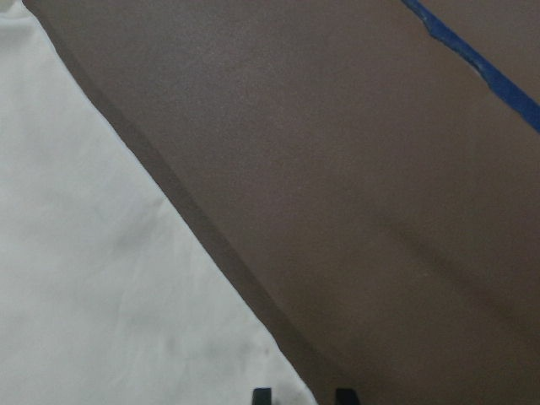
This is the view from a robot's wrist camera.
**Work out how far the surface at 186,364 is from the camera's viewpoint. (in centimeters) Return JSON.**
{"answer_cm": 16.7}

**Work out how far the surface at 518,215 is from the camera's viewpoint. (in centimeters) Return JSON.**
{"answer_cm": 16.9}

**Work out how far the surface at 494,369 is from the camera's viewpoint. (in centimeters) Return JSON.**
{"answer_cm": 15.4}

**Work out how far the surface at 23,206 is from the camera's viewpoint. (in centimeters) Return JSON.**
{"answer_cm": 19.6}

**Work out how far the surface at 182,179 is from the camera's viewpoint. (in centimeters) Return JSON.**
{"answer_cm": 19.3}

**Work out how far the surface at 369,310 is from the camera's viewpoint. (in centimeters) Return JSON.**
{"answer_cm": 16.6}

